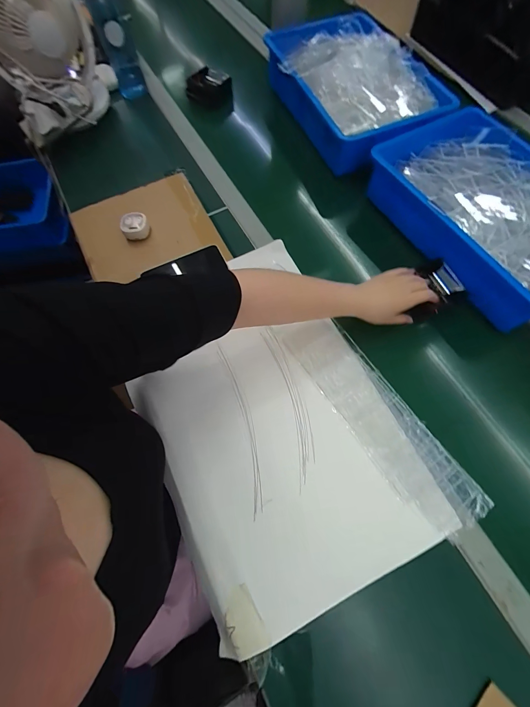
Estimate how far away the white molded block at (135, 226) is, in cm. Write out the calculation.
Opposite edges: (119, 226), (150, 226)
Physical size ≈ 6.0 cm
Apparent size = 150 − 119 = 31 px
Focal length ≈ 290 px
Depth = focal length × physical size ÷ apparent size = 290 × 6.0 ÷ 31 = 56.1 cm
